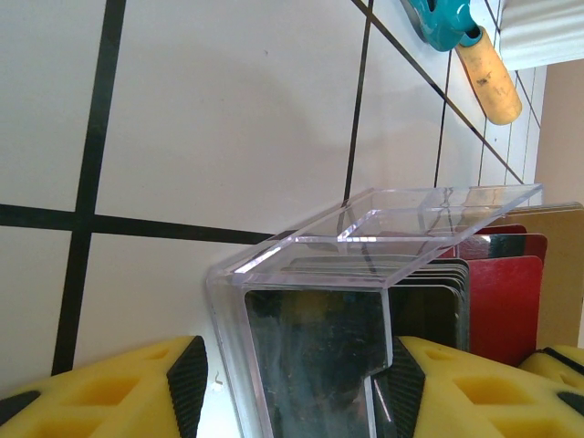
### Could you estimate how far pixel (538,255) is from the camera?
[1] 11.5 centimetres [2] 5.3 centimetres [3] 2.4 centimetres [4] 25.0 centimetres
1

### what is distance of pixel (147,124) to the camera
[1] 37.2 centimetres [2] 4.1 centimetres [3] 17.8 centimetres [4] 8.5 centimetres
4

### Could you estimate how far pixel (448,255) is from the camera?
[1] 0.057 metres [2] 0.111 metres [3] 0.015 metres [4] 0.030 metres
2

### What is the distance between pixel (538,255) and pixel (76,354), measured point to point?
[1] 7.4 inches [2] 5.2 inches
2

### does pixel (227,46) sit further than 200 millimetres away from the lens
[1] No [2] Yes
1

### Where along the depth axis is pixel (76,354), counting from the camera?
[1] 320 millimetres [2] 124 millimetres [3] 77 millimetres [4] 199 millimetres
3

